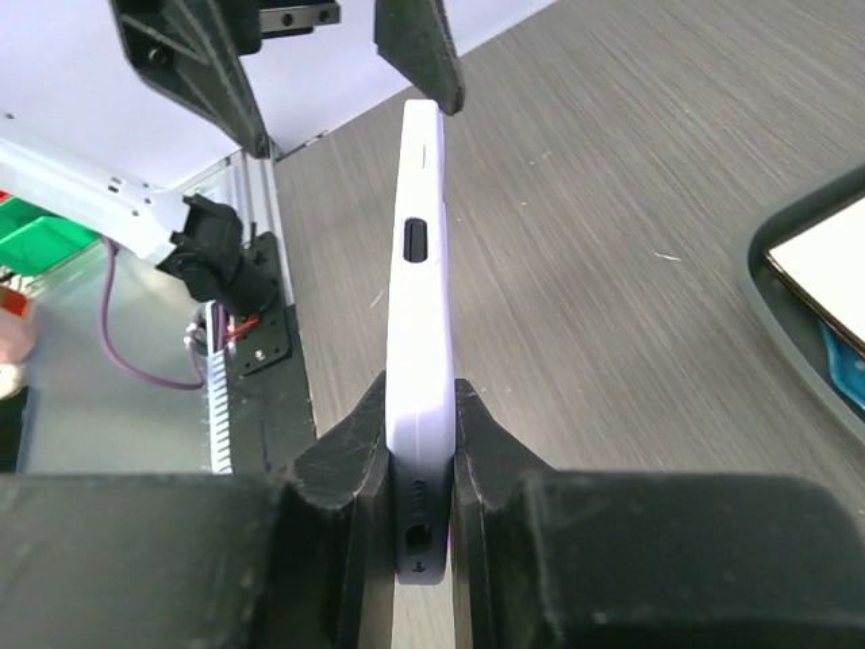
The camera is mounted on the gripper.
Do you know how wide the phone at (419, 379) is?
1.2 cm.

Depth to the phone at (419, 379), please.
9.1 cm.

